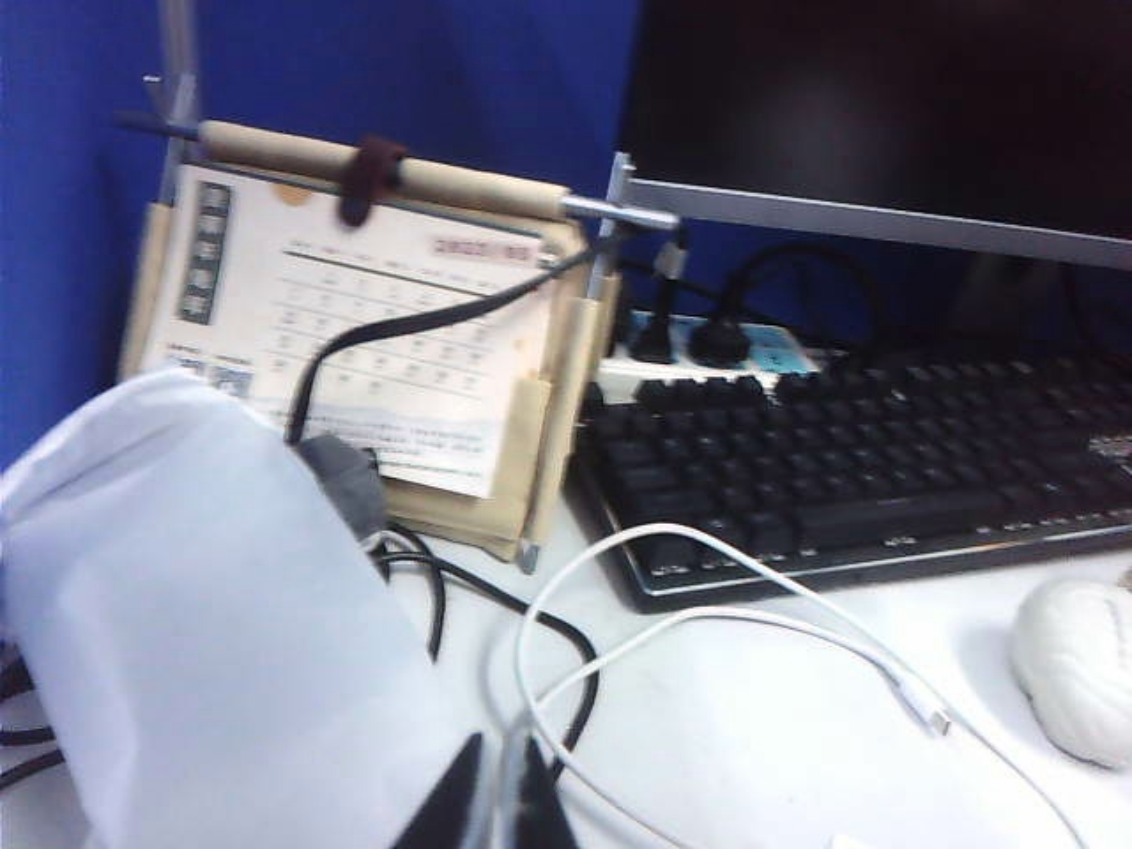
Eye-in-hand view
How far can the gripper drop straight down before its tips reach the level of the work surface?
approximately 154 millimetres

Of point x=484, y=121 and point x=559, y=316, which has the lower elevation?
point x=559, y=316

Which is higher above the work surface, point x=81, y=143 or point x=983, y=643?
point x=81, y=143

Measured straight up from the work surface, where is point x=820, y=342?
approximately 18 millimetres

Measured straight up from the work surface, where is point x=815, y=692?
approximately 0 millimetres

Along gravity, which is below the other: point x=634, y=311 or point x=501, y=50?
point x=634, y=311

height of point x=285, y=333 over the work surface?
approximately 75 millimetres

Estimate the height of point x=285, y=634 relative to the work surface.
approximately 51 millimetres

